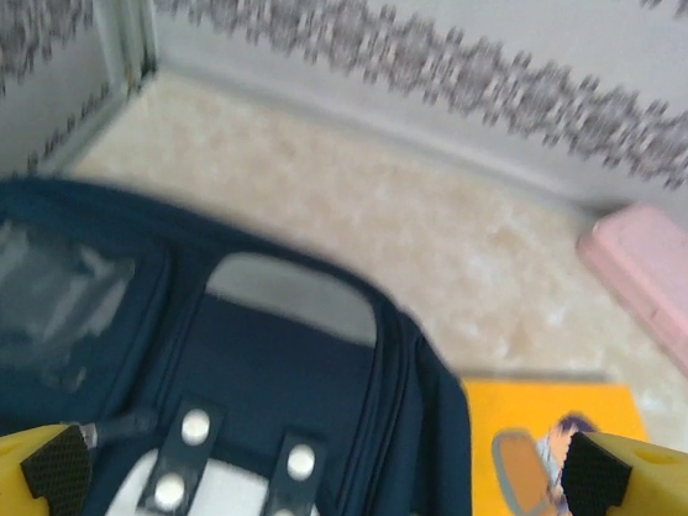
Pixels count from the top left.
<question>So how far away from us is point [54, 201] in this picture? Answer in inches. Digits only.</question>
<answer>12</answer>
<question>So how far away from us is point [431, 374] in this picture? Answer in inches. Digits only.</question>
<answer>12</answer>
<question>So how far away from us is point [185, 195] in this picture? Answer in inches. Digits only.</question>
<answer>16</answer>
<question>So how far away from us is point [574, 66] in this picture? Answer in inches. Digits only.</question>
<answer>16</answer>
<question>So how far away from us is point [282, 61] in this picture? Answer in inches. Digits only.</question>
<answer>19</answer>
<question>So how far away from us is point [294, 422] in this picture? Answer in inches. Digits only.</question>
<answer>10</answer>
